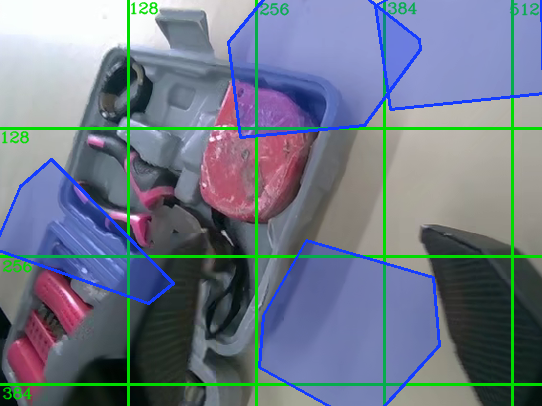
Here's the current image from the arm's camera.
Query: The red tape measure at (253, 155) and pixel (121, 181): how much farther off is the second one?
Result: approximately 9cm
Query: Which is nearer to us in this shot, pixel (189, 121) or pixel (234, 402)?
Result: pixel (234, 402)
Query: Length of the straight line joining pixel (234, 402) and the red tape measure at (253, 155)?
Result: approximately 11cm
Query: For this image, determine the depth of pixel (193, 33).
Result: approximately 19cm
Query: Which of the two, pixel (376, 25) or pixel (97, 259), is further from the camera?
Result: pixel (97, 259)
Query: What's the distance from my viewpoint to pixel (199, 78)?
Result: approximately 21cm
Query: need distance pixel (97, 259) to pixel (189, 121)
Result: approximately 11cm
